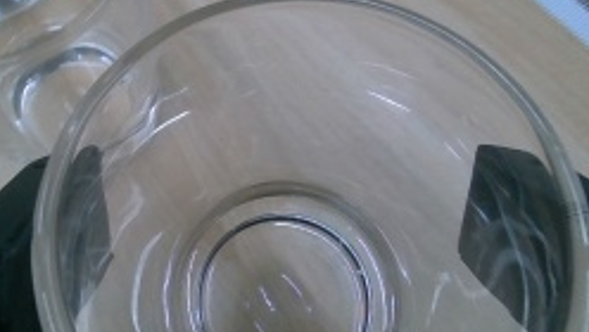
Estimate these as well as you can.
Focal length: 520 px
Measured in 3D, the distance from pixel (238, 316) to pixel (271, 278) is 1.5 cm.
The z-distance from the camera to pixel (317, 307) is 15.8 cm.
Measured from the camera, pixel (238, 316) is 15.6 cm away.
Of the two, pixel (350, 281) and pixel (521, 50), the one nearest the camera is pixel (350, 281).
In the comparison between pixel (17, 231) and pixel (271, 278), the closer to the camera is pixel (17, 231).
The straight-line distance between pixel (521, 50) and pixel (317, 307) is 13.9 cm.
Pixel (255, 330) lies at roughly 15.4 cm from the camera.
